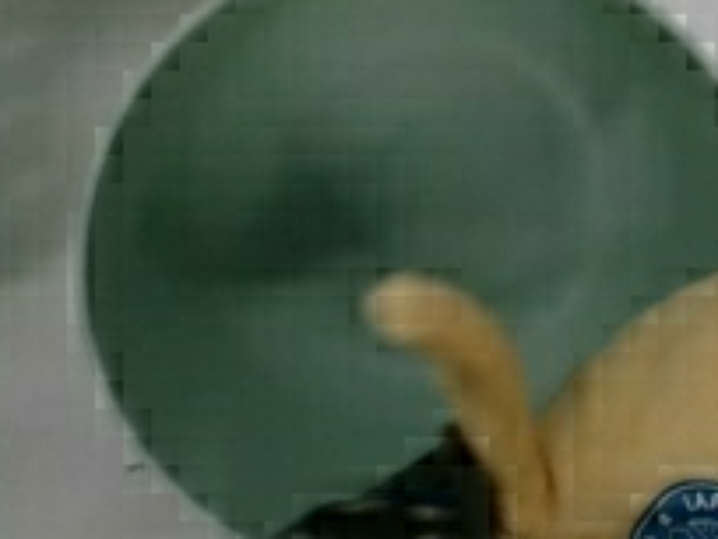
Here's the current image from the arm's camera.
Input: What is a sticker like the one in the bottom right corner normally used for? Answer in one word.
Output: Labelling
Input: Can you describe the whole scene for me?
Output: A round, dull green dish-like object sits on a pale grey surface and fills much of the blurry view. In front of it, toward the lower right, is a smooth tan-yellow object with a curved, stem-like part and a dark blue round sticker with pale lettering. Something black pokes in at the bottom edge.
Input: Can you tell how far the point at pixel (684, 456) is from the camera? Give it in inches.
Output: 5.8
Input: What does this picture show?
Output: It is a blurry close-up of a tan-yellow object with a curved stem-like part, in front of a round green dish-like object on a pale grey surface.
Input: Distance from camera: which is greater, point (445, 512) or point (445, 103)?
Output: point (445, 103)
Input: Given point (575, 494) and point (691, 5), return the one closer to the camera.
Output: point (575, 494)
